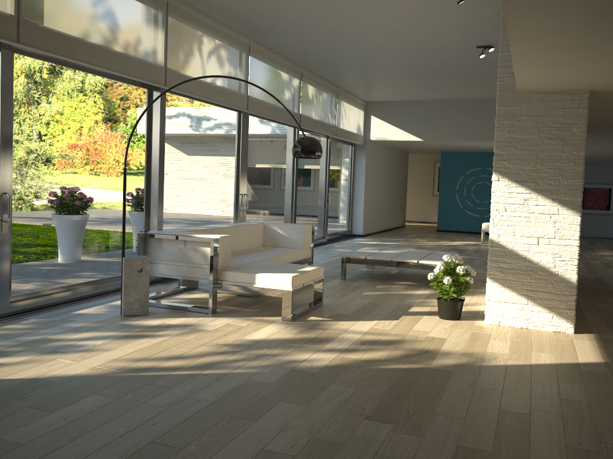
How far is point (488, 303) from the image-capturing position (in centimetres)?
497

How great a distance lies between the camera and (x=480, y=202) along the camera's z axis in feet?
51.4

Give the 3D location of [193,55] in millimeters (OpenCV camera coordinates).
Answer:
(-1269, -1962, 6570)

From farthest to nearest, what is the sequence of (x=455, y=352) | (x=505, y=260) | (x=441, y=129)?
(x=441, y=129), (x=505, y=260), (x=455, y=352)

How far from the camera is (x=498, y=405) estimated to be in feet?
10.2

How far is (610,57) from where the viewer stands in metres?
3.52

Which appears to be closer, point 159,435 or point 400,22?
point 159,435

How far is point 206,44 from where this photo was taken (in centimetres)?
680

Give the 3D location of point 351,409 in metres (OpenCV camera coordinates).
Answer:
(0.22, 0.90, 2.96)

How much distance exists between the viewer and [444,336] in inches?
177

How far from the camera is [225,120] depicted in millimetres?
7464

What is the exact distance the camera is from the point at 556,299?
188 inches

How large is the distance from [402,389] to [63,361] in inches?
79.5

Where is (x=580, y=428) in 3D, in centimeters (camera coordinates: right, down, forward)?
(131, 95, 283)

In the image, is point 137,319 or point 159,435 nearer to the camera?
point 159,435

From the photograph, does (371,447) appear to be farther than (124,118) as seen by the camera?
No

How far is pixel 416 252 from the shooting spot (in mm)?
7665

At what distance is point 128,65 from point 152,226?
1.66 metres

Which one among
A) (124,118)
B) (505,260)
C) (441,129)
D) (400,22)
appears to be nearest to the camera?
(505,260)

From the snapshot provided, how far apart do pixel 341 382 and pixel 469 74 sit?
7.54 metres

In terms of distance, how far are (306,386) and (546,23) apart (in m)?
2.26

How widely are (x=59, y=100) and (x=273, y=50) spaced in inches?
161

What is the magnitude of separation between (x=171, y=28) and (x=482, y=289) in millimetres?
4493
